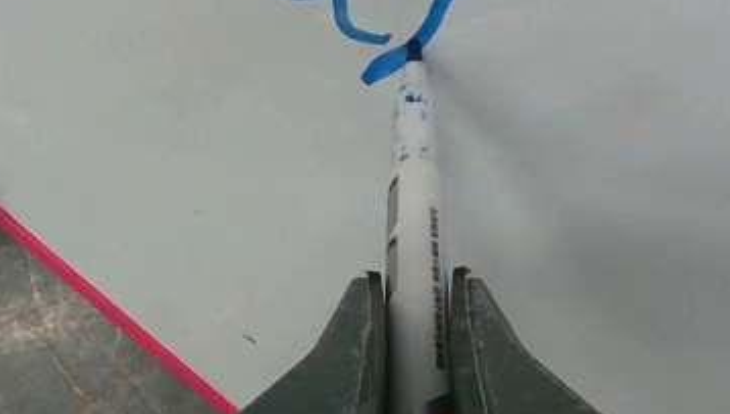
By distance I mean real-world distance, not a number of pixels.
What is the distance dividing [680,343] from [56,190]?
166 mm

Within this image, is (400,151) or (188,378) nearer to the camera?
(400,151)

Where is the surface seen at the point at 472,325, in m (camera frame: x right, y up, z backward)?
(0.014, -0.016, -0.117)

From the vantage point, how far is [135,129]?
22.0 centimetres

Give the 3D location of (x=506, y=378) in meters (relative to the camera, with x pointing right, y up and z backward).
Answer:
(0.016, -0.019, -0.098)

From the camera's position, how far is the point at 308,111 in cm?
19.8

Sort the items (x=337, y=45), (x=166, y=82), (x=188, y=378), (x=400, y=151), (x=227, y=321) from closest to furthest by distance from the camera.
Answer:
1. (x=400, y=151)
2. (x=337, y=45)
3. (x=166, y=82)
4. (x=227, y=321)
5. (x=188, y=378)

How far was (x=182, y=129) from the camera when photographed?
0.704 feet

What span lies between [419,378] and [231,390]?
0.160 meters

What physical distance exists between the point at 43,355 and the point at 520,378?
0.755ft

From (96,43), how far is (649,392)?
154mm

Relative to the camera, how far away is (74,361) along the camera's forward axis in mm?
293

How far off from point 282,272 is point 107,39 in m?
0.071

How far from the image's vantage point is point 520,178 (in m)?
0.187

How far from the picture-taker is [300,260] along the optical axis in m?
0.225

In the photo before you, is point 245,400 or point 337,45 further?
point 245,400

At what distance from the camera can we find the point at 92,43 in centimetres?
20.9

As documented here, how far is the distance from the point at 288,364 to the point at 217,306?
2.6cm

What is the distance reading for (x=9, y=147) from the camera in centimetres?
24.0

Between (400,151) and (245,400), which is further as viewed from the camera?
(245,400)

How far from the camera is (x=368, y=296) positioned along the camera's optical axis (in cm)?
13.2

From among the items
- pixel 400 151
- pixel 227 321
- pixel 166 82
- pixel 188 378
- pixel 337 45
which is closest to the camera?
pixel 400 151

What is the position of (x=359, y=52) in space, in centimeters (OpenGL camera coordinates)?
(-0.1, 3.2, -18.4)
